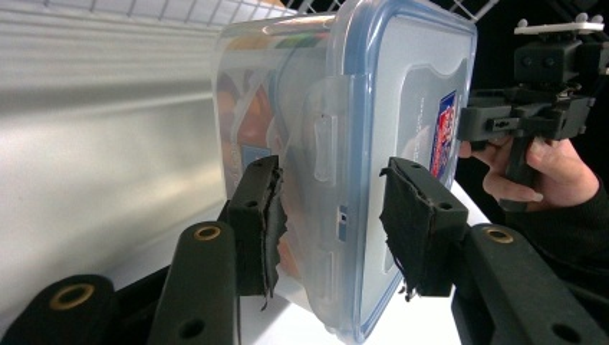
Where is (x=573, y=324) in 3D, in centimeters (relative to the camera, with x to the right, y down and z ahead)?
(4.1, 2.3, 4.7)

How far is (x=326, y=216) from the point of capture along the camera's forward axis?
0.334 feet

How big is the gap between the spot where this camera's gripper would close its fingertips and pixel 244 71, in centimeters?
5.9

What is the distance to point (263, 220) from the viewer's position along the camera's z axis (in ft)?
0.257

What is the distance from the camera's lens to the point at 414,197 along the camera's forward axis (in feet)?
0.275

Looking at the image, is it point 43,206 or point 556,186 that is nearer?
point 43,206

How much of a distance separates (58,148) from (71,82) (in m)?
0.046

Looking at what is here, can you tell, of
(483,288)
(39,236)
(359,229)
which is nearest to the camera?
(483,288)

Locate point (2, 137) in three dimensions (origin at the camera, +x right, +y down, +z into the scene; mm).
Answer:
(-128, -15, 131)

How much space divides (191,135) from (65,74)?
72 millimetres

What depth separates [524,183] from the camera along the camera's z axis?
28.9 centimetres

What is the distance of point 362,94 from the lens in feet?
0.284

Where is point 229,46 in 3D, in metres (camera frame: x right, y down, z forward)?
(-0.031, -0.052, 0.129)

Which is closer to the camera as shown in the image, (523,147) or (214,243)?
(214,243)

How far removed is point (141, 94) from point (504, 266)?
8.00 inches

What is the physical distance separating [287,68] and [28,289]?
120 mm

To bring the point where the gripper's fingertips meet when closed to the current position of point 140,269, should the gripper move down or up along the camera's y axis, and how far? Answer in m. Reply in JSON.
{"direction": "down", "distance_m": 0.035}

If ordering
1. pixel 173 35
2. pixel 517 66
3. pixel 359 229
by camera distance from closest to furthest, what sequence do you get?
1. pixel 359 229
2. pixel 173 35
3. pixel 517 66

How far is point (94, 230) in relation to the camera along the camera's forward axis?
0.132 metres

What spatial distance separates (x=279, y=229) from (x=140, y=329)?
1.72 inches

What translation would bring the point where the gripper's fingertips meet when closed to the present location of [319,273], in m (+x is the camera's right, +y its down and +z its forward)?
(-0.004, 0.030, 0.003)

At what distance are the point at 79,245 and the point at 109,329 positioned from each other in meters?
0.092

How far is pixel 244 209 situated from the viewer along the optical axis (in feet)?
0.249

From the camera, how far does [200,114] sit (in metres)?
0.214

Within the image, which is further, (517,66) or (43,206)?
(517,66)

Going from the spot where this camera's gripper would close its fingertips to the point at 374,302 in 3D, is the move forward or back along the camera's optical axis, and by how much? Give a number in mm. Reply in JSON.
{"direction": "forward", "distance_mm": 26}

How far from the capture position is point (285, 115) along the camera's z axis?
0.110 metres
